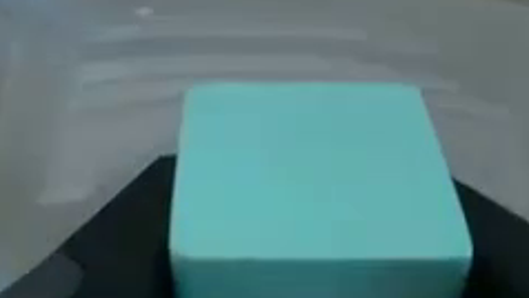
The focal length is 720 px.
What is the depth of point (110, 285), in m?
0.070
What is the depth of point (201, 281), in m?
0.076
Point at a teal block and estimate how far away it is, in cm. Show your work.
Location: (307, 221)
Opposite edges: (174, 284), (463, 284)
Apparent size = 463 - 174 = 289 px
Real size ≈ 3.0 cm
Depth = focal length × real size / apparent size = 720 × 3.0 / 289 = 7.5 cm
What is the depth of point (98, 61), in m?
0.152
